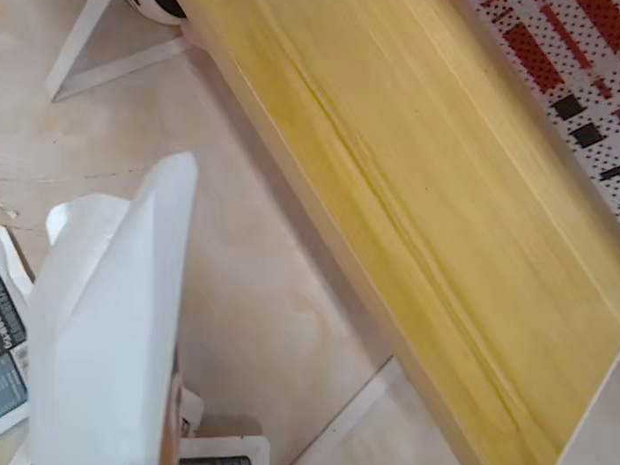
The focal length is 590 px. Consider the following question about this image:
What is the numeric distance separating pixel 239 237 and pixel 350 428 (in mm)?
147

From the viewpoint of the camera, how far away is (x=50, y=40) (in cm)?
38.7

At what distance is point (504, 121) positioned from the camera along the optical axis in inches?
14.89

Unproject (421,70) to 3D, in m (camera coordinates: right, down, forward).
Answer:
(0.057, -0.084, 0.350)

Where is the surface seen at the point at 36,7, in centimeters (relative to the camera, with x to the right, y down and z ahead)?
(-19.7, -15.4, 38.8)

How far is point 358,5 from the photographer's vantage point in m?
0.337

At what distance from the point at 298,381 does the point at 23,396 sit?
19.5 centimetres

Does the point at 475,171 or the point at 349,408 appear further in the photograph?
the point at 349,408

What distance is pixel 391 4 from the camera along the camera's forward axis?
35.5cm

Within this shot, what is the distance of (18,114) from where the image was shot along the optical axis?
0.356m

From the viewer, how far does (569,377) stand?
1.098ft

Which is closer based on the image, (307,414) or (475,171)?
(475,171)

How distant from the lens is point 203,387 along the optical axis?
386 millimetres

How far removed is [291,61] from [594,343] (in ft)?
0.679

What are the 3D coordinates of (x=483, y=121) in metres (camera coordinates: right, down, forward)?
(0.091, -0.059, 0.368)

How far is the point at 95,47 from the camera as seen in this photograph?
1.345ft

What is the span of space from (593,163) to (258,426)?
43.3cm

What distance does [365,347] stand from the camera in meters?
0.487

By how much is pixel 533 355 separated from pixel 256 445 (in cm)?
16.3

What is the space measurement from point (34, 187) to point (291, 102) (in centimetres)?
18.1
